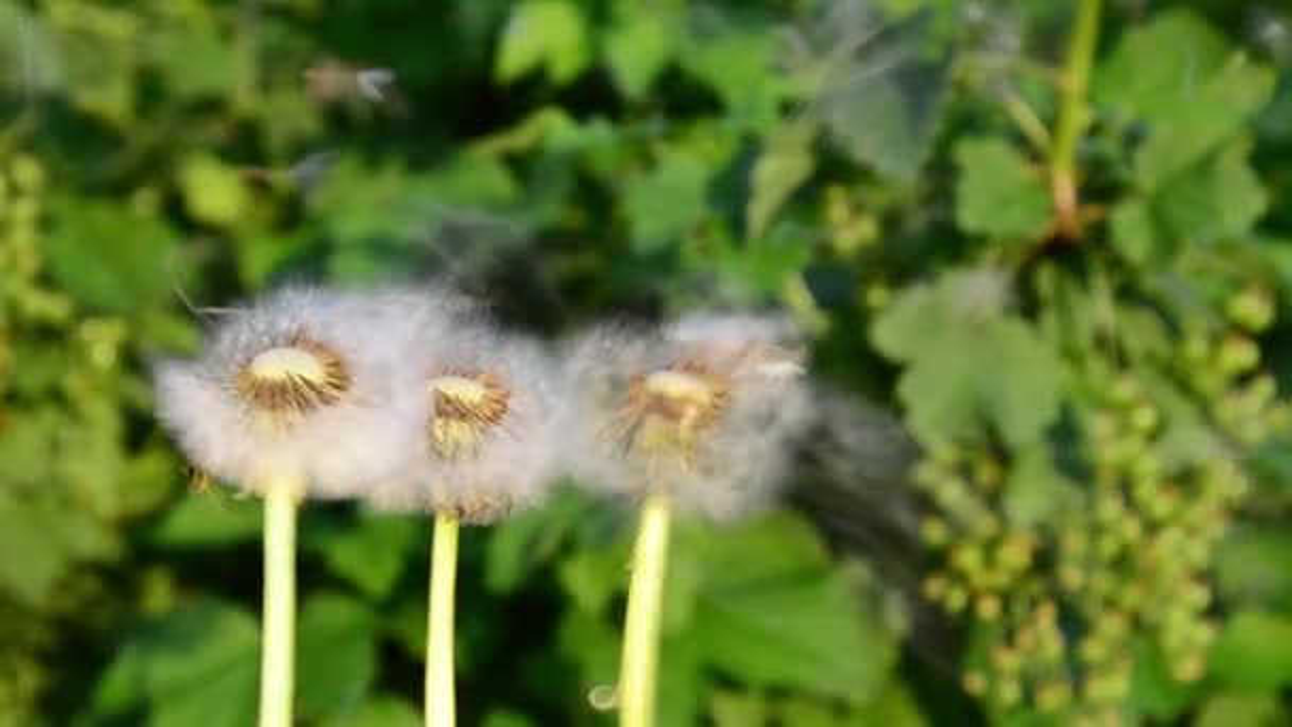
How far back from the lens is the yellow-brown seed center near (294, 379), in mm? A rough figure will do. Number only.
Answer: 437
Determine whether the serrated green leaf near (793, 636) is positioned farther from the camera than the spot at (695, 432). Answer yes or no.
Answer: yes
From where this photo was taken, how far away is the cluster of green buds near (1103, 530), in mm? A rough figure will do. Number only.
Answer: 761
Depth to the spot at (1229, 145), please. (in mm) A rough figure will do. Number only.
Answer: 738
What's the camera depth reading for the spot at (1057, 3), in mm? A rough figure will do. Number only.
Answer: 814
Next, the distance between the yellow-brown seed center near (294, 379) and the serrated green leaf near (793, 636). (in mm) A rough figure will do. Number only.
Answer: 388
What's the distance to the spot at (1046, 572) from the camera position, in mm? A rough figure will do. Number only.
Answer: 785
